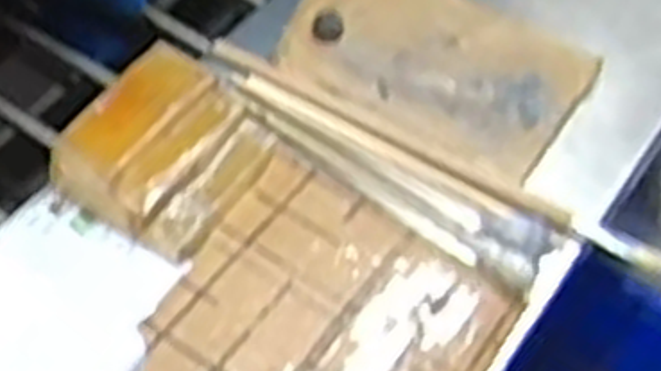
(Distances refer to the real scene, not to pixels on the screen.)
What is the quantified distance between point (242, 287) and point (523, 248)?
0.15 meters

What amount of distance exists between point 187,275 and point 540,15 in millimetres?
324

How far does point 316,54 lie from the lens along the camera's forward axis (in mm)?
737

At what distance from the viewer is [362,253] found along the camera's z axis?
0.65m

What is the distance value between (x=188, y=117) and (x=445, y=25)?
0.21 metres

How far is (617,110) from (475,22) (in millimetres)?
101

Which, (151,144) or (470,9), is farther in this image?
(470,9)

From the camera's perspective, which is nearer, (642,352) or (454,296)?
(454,296)

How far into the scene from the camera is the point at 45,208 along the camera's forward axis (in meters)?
0.62

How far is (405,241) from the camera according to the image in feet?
2.18

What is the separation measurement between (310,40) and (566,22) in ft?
0.59

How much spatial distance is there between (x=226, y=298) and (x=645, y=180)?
0.87m

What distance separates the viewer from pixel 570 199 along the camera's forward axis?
2.316 ft

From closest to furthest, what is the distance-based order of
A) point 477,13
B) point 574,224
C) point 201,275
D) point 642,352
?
point 201,275 < point 574,224 < point 477,13 < point 642,352

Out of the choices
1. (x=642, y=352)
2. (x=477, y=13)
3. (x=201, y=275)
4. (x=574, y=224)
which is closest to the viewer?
(x=201, y=275)

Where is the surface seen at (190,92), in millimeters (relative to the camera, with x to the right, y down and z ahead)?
(-72, -48, 644)

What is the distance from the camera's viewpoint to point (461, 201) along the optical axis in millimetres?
691

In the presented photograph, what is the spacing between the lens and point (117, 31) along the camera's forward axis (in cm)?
77.3

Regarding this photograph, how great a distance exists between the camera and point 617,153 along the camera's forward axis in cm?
75.8

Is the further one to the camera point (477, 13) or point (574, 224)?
point (477, 13)

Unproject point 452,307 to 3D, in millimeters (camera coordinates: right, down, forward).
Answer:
(60, 61, 639)

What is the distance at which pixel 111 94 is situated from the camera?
0.63 meters

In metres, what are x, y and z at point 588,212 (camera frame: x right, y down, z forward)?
(0.139, 0.014, 0.703)
